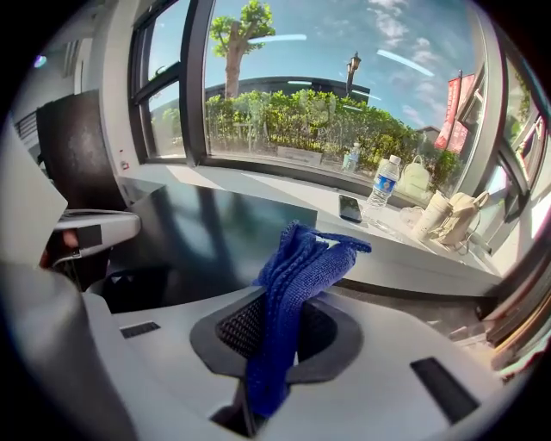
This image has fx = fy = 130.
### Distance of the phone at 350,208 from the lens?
45.3 cm

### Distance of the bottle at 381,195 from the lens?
33.9 cm

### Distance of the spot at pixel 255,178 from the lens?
60.1 cm

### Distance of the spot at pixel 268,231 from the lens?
19.8 cm

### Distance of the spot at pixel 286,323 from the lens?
7.4 cm

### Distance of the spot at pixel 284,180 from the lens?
60.9 cm

